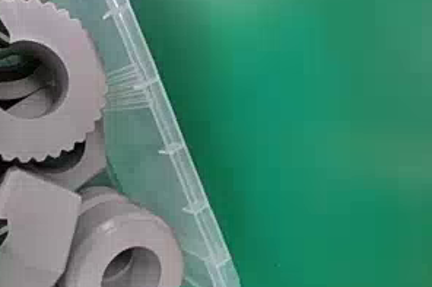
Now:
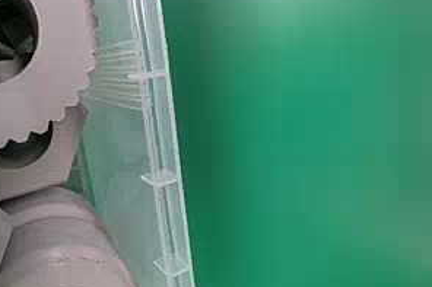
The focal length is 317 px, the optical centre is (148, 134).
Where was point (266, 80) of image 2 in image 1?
[214, 69]
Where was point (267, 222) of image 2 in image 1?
[243, 178]
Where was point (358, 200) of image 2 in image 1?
[312, 145]
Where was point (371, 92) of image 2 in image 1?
[300, 57]
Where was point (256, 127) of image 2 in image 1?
[215, 107]
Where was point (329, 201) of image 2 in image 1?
[288, 151]
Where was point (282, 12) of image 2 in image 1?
[213, 13]
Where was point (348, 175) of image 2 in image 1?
[299, 127]
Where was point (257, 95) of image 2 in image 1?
[210, 82]
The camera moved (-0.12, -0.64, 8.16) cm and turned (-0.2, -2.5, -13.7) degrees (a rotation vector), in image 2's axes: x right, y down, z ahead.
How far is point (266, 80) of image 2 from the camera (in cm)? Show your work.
In image 1: (214, 69)
Lens distortion: small
Without the rotation = (214, 69) rotated by (0.2, 2.5, 13.7) degrees = (242, 86)
Disparity in x = 242 - 266 = -24 px
Pixels from centre = 242 - 148 = 94 px
Depth = (focal length * move right - pixels from centre * move ahead) / disparity = (317 * (-0.12) - 94 * 8.16) / (-24) = (-38.04 - 767.04) / (-24) = -805.08 / (-24) = 33.5 cm
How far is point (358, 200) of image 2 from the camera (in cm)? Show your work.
In image 1: (312, 145)
Lens distortion: small
Without the rotation = (312, 145) rotated by (0.2, 2.5, 13.7) degrees = (322, 185)
Disparity in x = 322 - 358 = -36 px
Pixels from centre = 322 - 148 = 174 px
Depth = (focal length * move right - pixels from centre * move ahead) / disparity = (317 * (-0.12) - 174 * 8.16) / (-36) = (-38.04 - 1419.84) / (-36) = -1457.88 / (-36) = 40.5 cm
